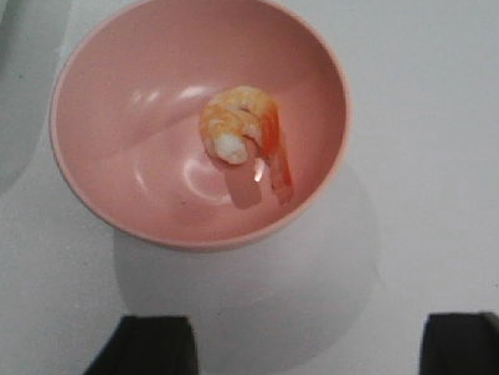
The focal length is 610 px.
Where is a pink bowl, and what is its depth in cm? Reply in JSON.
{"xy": [134, 86], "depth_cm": 31.3}
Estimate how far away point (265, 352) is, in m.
0.30
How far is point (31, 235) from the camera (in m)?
0.31
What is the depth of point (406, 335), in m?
0.30
